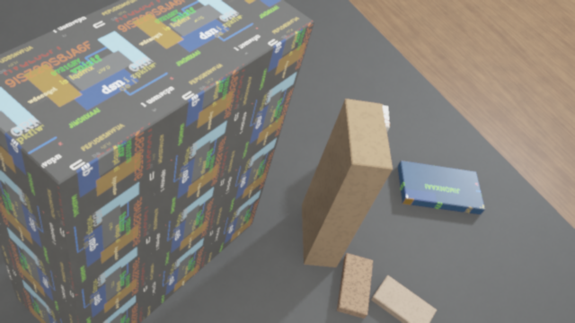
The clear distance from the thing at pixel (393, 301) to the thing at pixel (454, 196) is 92 mm.
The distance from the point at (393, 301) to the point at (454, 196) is 147 mm.
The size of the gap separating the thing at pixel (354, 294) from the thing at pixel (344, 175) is 6 mm.
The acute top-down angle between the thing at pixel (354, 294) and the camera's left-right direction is 79 degrees.
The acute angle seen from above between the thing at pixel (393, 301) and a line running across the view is 35 degrees.
